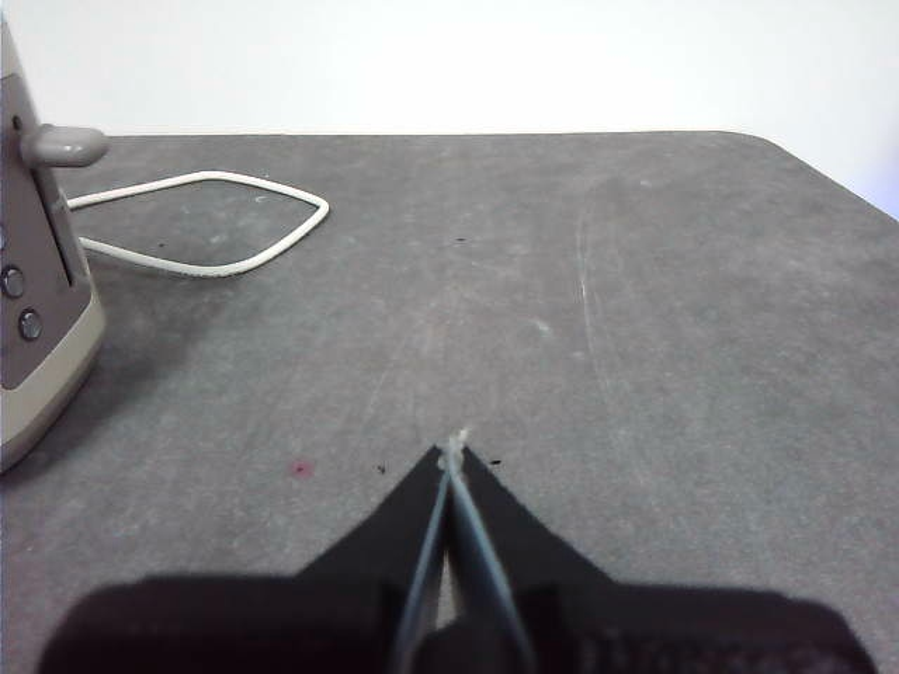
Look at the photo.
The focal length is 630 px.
* **tool tip to the button @ column 30, row 319:** 22.9 cm.
